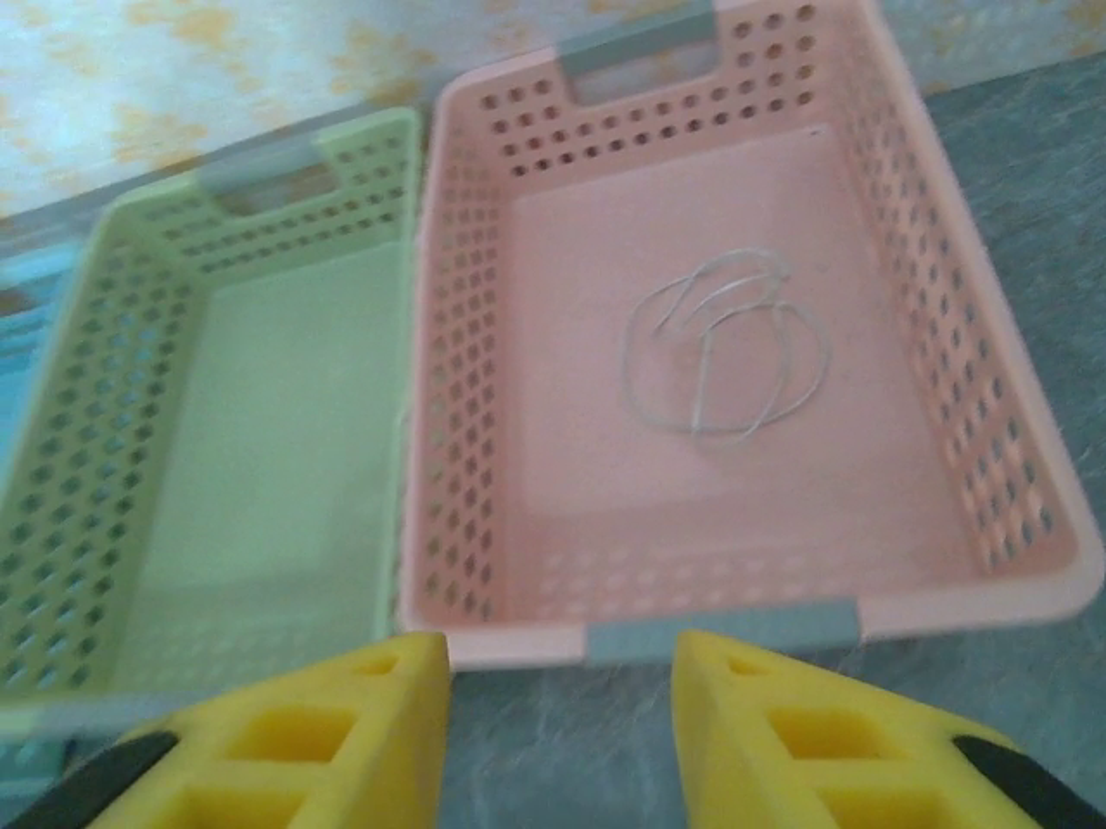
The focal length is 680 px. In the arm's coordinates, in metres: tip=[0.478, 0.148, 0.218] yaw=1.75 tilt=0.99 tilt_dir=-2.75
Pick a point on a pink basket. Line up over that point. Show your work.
Pink basket: at (916, 505)
Where the gripper would land: (719, 736)
Offset right in the picture ≈ 0.089 m
Offset up in the picture ≈ 0.083 m
Picture right, in the arm's axes = (cos(yaw), sin(yaw)) = (cos(1.75), sin(1.75)) = (-0.178, 0.984)
Picture up, in the arm's axes = (-sin(yaw), cos(yaw)) = (-0.984, -0.178)
Move = offset right × picture right + offset up × picture up = 0.089 × (-0.178, 0.984) + 0.083 × (-0.984, -0.178) = (-0.098, 0.073) m
Target = tip + move = (0.478, 0.148) + (-0.098, 0.073) = (0.380, 0.221) m
Length of the move = √((-0.098)² + 0.073²) = 0.122 m
Lined up to begin with (within 0.02 m)? 0.122 ≥ 0.02, so no
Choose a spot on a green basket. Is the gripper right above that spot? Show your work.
Green basket: at (201, 505)
Where the gripper would land: (719, 736)
Offset right in the picture ≈ -0.271 m
Offset up in the picture ≈ 0.122 m
Picture right, in the arm's axes = (cos(yaw), sin(yaw)) = (cos(1.75), sin(1.75)) = (-0.178, 0.984)
Picture up, in the arm's axes = (-sin(yaw), cos(yaw)) = (-0.984, -0.178)
Move = offset right × picture right + offset up × picture up = -0.271 × (-0.178, 0.984) + 0.122 × (-0.984, -0.178) = (-0.072, -0.288) m
Target = tip + move = (0.478, 0.148) + (-0.072, -0.288) = (0.406, -0.140) m
Length of the move = √((-0.072)² + (-0.288)²) = 0.297 m
Lined up (within 0.02 m)? 0.297 ≥ 0.02, so no
